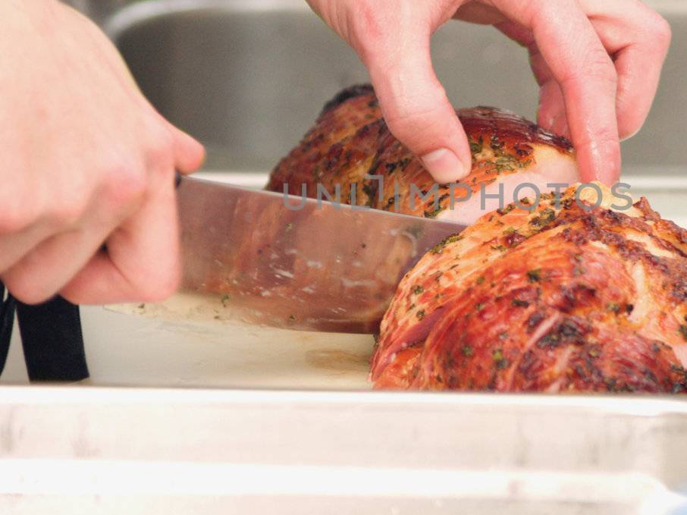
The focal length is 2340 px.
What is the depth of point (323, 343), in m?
1.04
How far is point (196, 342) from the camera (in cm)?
103.8
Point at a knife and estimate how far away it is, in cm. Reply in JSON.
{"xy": [291, 259], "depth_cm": 98.1}
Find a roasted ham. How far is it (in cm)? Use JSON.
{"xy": [527, 269], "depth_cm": 91.0}
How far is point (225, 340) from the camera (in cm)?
103.9
